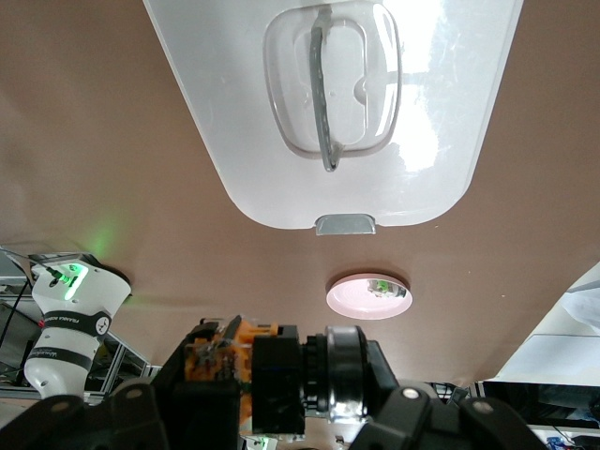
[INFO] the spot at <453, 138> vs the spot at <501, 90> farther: the spot at <501, 90>
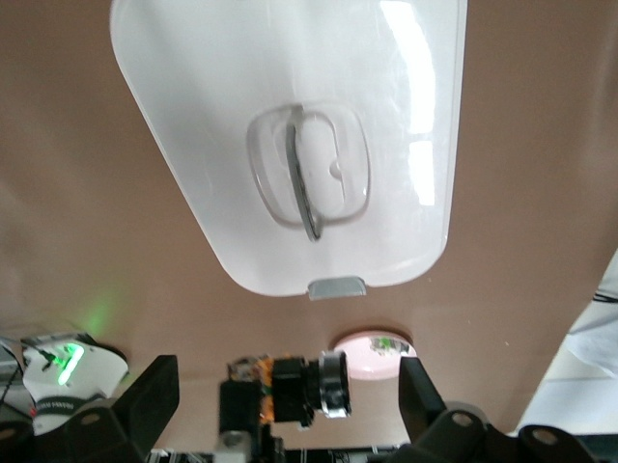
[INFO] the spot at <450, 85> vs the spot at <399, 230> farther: the spot at <399, 230>
